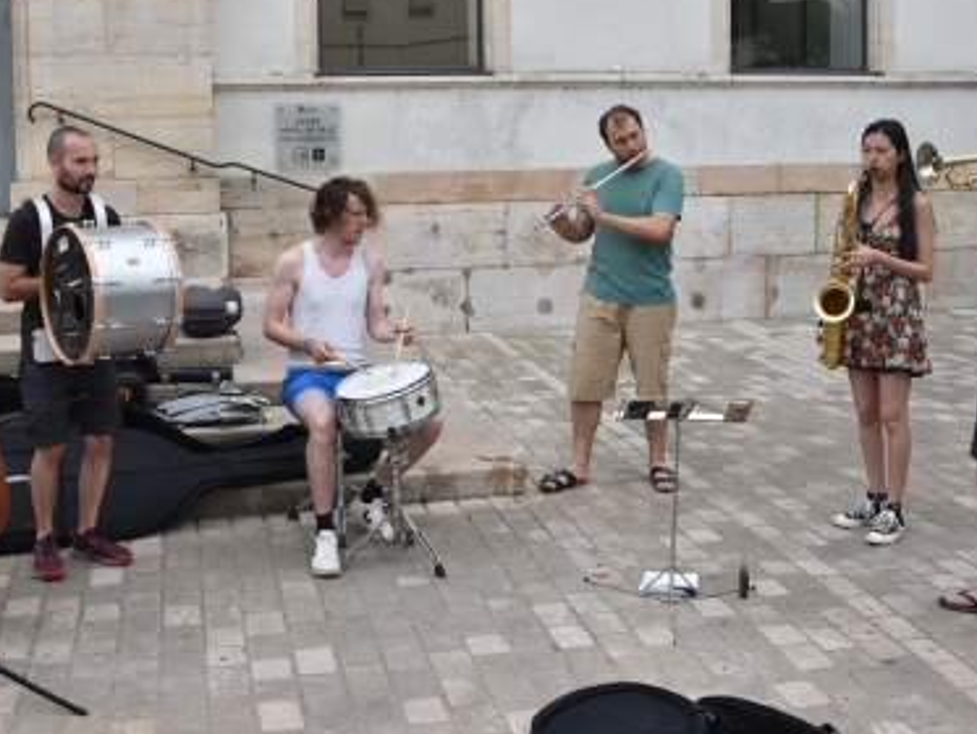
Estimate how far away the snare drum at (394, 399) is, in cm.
573.0
